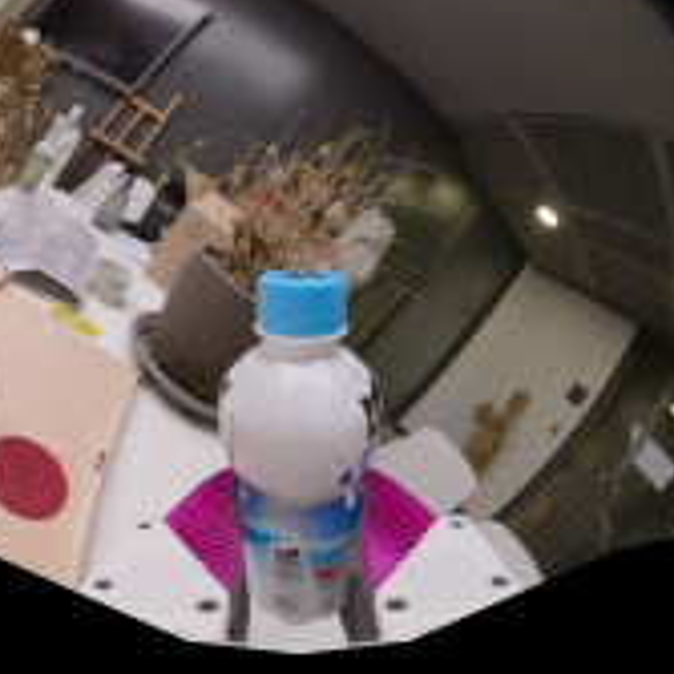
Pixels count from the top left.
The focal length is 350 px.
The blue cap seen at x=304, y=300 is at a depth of 95 mm.
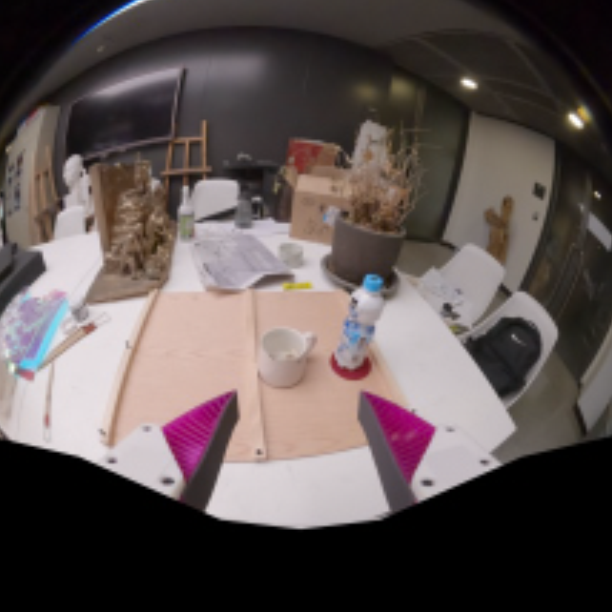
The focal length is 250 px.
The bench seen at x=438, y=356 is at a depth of 577 mm.
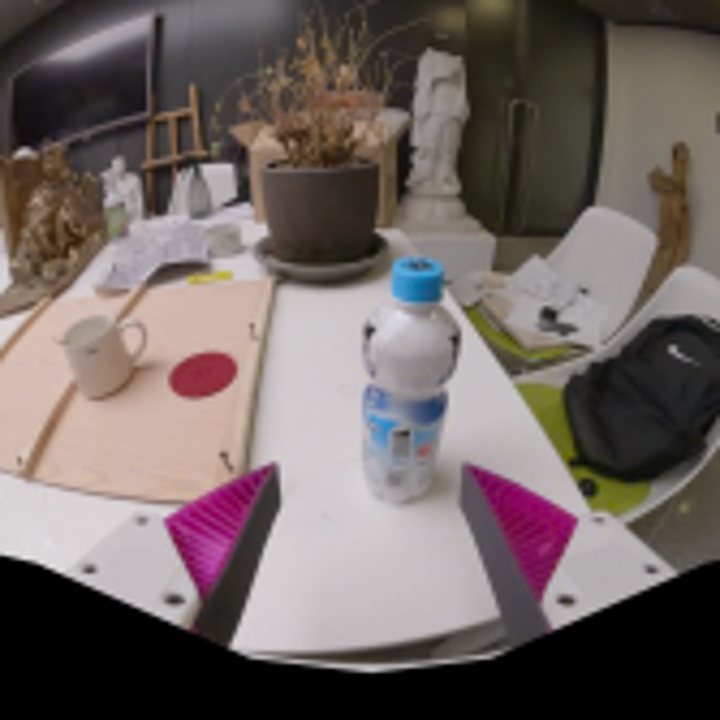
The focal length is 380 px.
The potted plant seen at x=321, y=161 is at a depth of 594 mm.
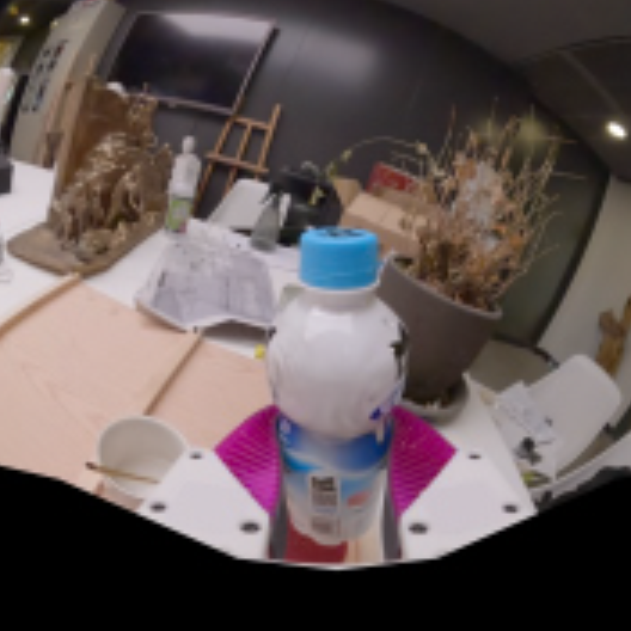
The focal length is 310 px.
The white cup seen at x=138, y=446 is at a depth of 236 mm.
